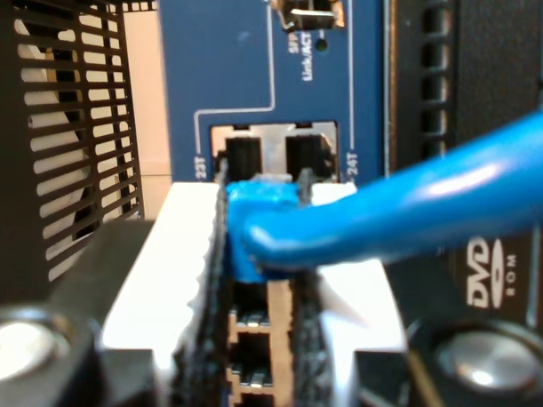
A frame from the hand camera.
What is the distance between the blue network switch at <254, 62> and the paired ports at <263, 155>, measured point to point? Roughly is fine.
2 centimetres

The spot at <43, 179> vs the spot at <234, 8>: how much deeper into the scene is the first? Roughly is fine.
25 centimetres

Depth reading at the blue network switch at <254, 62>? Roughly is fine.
11 centimetres

